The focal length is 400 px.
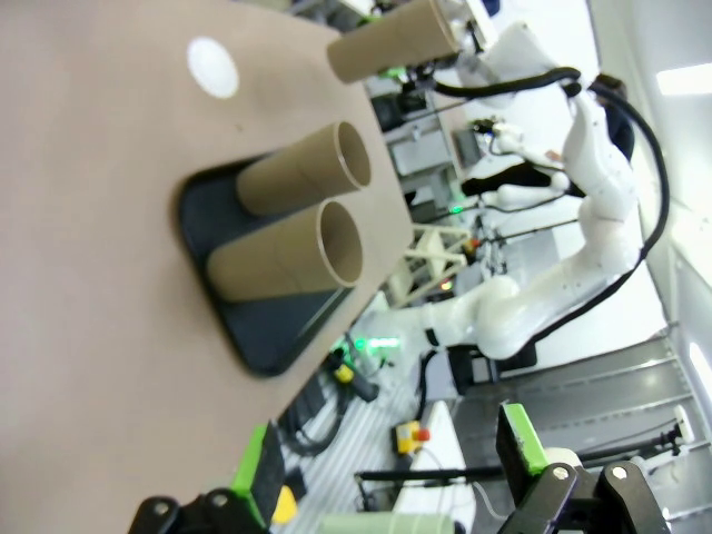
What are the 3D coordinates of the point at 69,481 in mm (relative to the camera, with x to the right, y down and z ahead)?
(-232, 167, 238)

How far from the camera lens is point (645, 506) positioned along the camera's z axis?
0.06 meters

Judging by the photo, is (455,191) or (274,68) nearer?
(274,68)

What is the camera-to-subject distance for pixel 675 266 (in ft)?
11.12

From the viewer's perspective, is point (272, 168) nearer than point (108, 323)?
No

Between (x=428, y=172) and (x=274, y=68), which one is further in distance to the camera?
(x=428, y=172)

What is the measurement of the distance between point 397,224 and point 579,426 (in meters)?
3.24

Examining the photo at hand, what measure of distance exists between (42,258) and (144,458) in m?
0.20

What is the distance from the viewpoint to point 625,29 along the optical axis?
8.242 feet

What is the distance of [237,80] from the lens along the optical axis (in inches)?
20.92

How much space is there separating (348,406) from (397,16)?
2.615ft

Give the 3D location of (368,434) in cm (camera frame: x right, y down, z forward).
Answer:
(3.0, 40.4, 97.3)

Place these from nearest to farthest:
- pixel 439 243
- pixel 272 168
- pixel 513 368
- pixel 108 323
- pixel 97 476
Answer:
pixel 97 476
pixel 108 323
pixel 272 168
pixel 439 243
pixel 513 368

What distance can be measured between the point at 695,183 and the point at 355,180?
12.109 ft

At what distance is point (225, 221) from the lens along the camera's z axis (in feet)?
1.54

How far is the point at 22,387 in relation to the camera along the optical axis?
0.23m

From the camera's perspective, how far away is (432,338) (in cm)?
97.5

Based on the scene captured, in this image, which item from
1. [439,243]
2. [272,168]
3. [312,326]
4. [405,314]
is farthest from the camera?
[439,243]

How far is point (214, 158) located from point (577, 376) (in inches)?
166.41

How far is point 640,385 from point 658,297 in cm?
91.6

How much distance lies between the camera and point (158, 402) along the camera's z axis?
0.34 m

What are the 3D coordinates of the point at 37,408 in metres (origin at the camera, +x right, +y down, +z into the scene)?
(-0.249, 0.105, 0.233)

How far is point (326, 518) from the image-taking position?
2.380 feet
